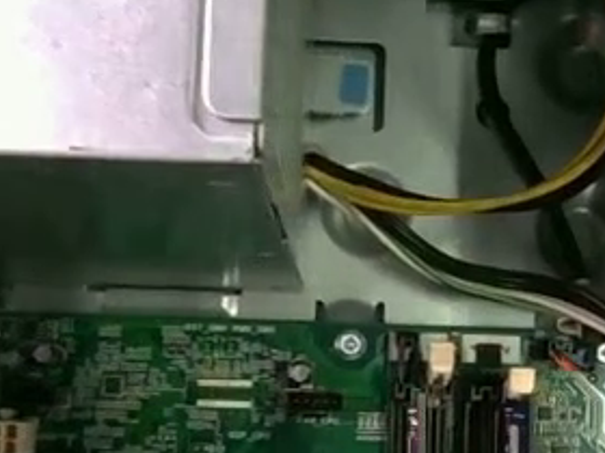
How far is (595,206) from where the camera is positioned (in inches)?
9.95

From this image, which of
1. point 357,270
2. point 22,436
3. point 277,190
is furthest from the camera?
point 357,270

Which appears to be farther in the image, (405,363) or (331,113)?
(331,113)

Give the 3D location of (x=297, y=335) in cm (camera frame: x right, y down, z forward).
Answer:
(-0.1, 3.1, 23.9)

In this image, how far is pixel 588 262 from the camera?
0.250 meters

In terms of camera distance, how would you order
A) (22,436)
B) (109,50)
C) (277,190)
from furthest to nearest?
(22,436)
(277,190)
(109,50)

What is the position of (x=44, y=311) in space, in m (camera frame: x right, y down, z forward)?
(-0.072, 0.024, 0.243)

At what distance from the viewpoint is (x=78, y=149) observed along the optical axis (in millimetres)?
103

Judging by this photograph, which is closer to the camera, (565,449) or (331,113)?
(565,449)

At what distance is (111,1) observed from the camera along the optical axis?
10.5 centimetres

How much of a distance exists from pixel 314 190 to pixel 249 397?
6.4 centimetres

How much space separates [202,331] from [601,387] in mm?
114

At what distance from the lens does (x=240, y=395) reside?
0.236m

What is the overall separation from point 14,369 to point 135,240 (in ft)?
0.320

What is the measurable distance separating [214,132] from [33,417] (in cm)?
16.2

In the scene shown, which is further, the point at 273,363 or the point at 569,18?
the point at 569,18

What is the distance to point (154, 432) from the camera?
0.235 meters

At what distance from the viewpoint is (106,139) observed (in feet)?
0.336

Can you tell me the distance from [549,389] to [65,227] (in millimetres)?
143

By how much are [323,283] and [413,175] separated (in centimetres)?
4.2

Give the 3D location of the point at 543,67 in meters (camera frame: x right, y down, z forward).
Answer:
(0.073, -0.047, 0.261)

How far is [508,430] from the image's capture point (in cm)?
21.4

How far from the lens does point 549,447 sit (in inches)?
9.04
